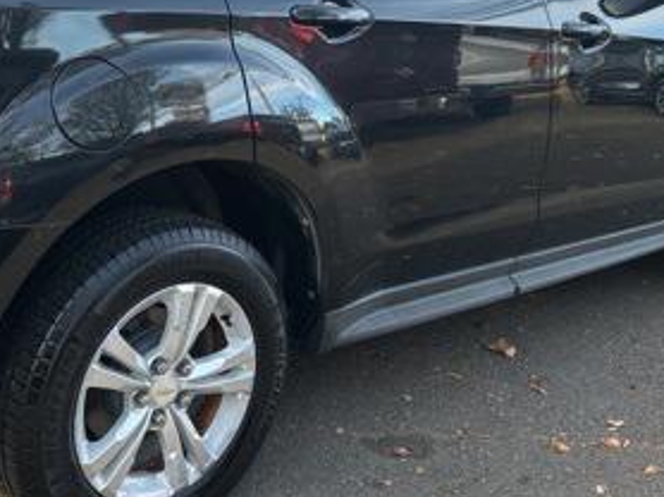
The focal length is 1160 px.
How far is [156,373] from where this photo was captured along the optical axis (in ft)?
8.46

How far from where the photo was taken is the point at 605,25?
3.64m

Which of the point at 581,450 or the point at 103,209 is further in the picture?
the point at 581,450

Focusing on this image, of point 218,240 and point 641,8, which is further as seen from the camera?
point 641,8

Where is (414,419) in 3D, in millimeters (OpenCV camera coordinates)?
(232, 492, 3471)

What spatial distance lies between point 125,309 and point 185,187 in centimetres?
42

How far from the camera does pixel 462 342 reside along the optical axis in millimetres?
4025

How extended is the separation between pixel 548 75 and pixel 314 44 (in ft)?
3.14

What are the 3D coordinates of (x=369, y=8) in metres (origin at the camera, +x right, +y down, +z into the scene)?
(0.09, -0.59, 2.84)

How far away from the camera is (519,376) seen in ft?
12.6

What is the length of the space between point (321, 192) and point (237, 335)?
0.40m

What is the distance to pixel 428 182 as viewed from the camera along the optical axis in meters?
3.12

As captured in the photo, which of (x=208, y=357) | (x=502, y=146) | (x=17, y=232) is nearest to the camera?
(x=17, y=232)

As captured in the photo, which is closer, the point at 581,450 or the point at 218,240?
the point at 218,240

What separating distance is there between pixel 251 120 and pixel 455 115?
745mm

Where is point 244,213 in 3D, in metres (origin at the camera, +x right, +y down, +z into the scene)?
(-0.22, -0.09, 2.90)

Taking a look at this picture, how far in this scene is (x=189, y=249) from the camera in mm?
2518

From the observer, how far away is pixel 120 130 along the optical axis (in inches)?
91.4

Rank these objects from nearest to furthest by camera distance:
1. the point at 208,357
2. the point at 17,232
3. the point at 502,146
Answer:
the point at 17,232 < the point at 208,357 < the point at 502,146

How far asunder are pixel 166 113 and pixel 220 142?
0.59 ft

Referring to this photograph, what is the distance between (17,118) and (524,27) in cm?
166

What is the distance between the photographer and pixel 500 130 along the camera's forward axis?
3.29 metres

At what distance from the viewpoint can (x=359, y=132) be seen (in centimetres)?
285
